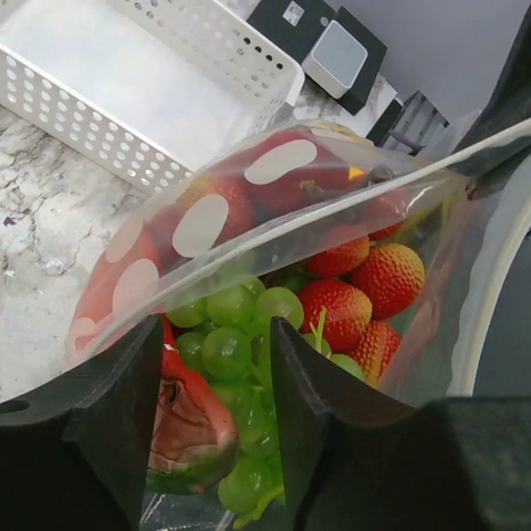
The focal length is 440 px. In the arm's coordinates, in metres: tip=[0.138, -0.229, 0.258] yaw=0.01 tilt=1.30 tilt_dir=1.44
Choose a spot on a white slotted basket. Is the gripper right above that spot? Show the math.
White slotted basket: at (101, 72)
Spot straight below the gripper: (193, 338)
Error right in the picture ≈ -0.033 m
Error up in the picture ≈ 0.327 m
Picture right, in the arm's axes = (cos(yaw), sin(yaw)) = (cos(0.01), sin(0.01)) = (1.000, 0.010)
Picture up, in the arm's axes = (-sin(yaw), cos(yaw)) = (-0.010, 1.000)
Move = error right * picture right + error up * picture up = -0.033 * (1.000, 0.010) + 0.327 * (-0.010, 1.000) = (-0.036, 0.327) m
Target = tip + move = (0.138, -0.229) + (-0.036, 0.327) = (0.102, 0.098) m
Distance to move = sqrt((-0.036)^2 + 0.327^2) = 0.329 m
Lined up (within 0.02 m)? 0.329 >= 0.02, so no
